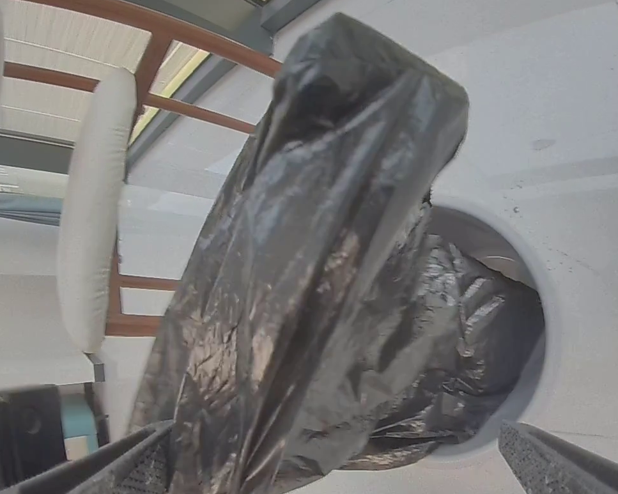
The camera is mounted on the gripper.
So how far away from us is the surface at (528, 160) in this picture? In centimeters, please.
Roughly 39.4 centimeters from the viewpoint.

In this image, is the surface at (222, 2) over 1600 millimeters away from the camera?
No

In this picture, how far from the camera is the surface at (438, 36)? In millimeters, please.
508 millimeters or so.

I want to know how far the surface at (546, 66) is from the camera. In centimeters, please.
37.5 centimeters, roughly.

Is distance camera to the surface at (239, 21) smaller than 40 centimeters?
No

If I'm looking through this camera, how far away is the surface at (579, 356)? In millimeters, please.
It's roughly 323 millimeters from the lens.

